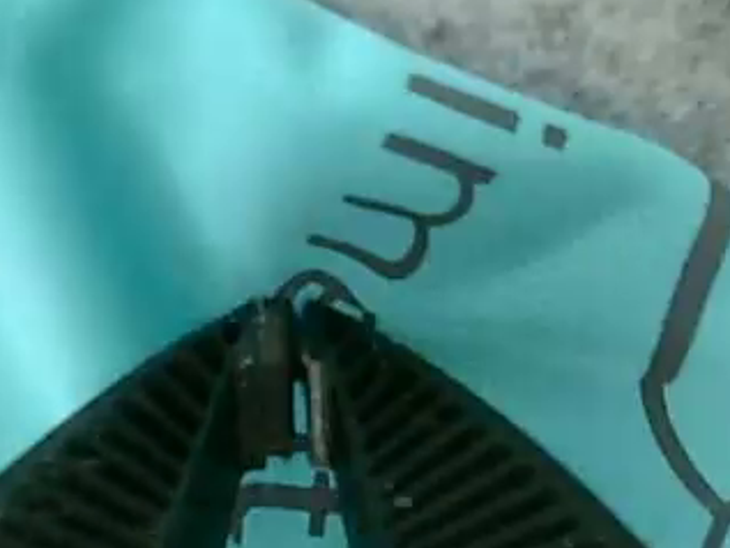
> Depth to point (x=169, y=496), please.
9.6 centimeters
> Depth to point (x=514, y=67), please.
10.6 centimeters
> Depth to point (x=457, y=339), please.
12.0 centimeters
